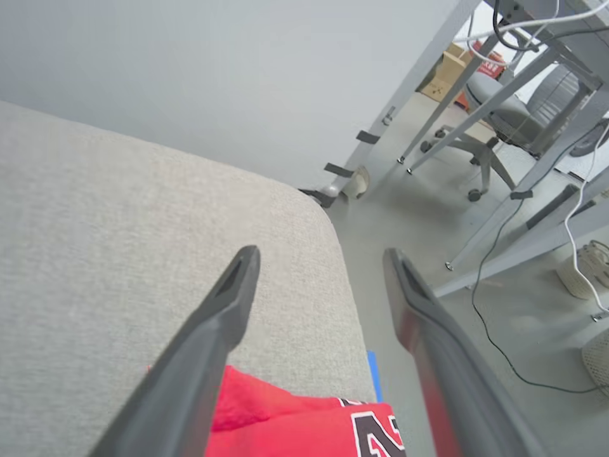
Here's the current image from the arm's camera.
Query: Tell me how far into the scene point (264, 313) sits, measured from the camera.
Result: Roughly 0.281 m
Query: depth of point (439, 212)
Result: Roughly 1.335 m
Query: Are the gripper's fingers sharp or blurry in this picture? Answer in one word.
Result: Blurry
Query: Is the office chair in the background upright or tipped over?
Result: Upright
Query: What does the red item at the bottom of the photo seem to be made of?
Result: Fabric or soft plastic
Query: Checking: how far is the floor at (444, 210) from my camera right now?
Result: Roughly 1.361 m
